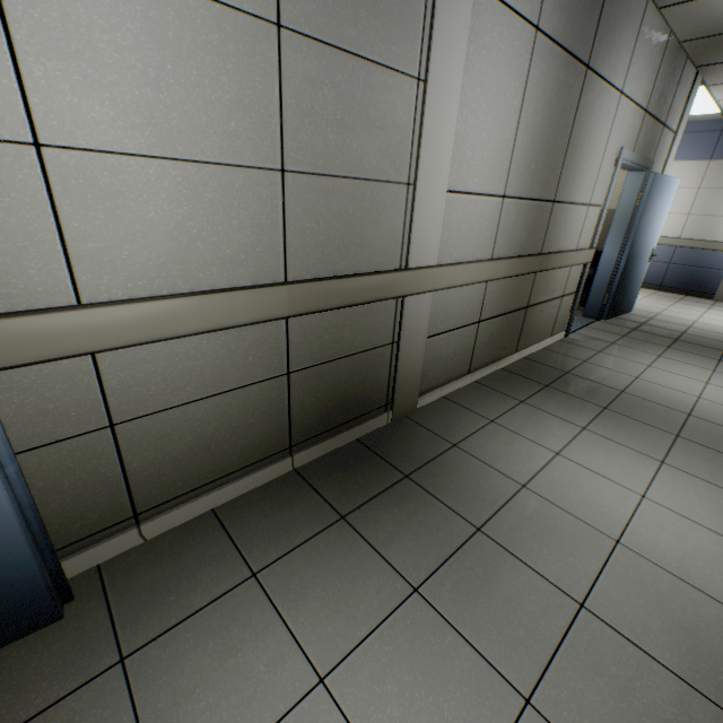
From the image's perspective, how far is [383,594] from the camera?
1.54 metres

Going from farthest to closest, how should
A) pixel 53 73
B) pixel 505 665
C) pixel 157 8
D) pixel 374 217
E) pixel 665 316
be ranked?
1. pixel 665 316
2. pixel 374 217
3. pixel 505 665
4. pixel 157 8
5. pixel 53 73

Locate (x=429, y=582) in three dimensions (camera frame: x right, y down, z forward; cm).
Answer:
(30, 98, 160)

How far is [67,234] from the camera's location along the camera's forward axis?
1167 millimetres

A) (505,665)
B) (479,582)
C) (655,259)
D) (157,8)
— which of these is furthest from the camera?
(655,259)

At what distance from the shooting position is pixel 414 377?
2.74 m

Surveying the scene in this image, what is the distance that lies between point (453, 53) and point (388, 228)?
3.14 ft

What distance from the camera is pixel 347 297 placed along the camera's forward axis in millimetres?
1997

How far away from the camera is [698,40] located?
3.90m

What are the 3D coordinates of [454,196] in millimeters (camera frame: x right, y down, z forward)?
(615, -1092, 2385)

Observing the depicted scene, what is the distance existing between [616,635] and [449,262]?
2172 millimetres

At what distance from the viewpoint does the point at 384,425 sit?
2.70 meters

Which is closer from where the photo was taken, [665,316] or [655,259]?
[665,316]

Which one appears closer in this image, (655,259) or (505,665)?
(505,665)

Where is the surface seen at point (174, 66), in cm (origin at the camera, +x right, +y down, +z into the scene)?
(-62, -98, 120)

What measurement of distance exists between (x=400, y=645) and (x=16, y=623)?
1366 mm

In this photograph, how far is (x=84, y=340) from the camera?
4.13 ft

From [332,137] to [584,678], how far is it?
239 centimetres

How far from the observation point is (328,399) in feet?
7.33

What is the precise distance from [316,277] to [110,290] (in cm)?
90

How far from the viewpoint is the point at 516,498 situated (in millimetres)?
2090

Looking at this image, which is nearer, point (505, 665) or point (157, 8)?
point (157, 8)

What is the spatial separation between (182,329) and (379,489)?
1358 millimetres
